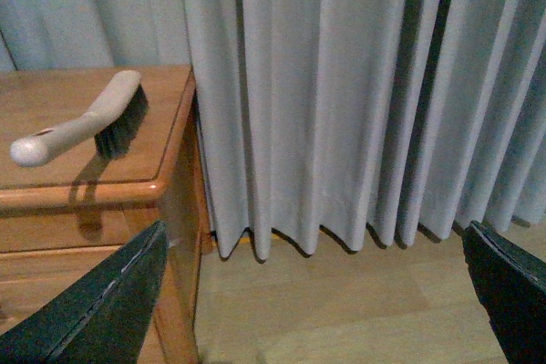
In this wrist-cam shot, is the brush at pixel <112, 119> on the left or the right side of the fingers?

left

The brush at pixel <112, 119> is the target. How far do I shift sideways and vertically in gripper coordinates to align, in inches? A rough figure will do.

8 left, 4 down

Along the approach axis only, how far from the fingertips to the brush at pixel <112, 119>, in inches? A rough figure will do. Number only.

11

